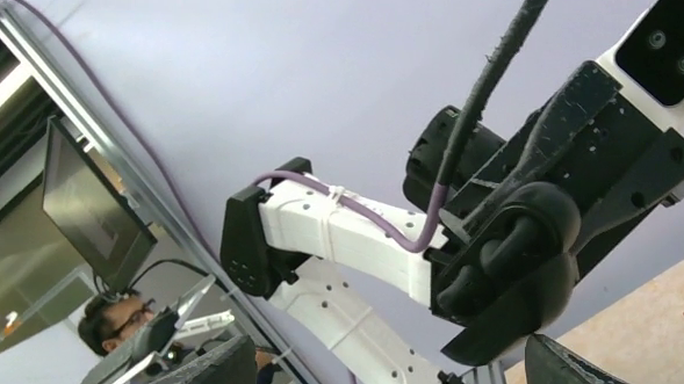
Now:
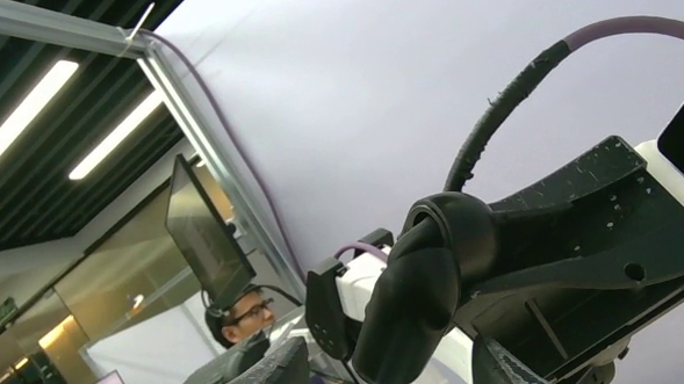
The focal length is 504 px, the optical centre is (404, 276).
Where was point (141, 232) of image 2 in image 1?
[6, 243]
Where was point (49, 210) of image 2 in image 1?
out of view
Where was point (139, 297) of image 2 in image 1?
[12, 315]
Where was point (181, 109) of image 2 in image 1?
[49, 76]
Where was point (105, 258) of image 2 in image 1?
out of view
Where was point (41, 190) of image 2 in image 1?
out of view
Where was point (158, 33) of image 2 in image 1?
out of view
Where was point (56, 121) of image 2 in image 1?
out of view
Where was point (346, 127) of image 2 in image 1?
[237, 86]
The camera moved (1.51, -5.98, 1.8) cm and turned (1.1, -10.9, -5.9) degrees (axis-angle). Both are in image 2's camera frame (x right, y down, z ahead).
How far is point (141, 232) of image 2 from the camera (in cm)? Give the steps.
Match in image 1: (6, 243)
Lens distortion: small
Corrected for the turn = (6, 243) rotated by (-1.1, 10.9, 5.9) degrees = (147, 225)
Disparity in y = 225 − 232 = -7 px, too small to triangulate
Depth by eye ≈ 405.3 cm
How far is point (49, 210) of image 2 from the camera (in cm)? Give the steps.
Match in image 1: out of view, so can't triangulate
Depth by eye ≈ 380.3 cm
